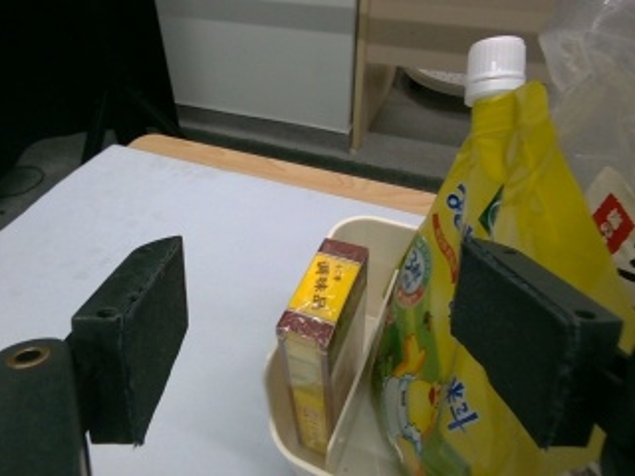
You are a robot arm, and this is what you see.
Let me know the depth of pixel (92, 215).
41.5 centimeters.
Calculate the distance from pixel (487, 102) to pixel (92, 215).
38.3 centimeters.
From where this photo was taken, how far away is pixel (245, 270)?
36.6 centimeters.
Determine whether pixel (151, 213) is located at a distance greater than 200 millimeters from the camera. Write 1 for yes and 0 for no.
1
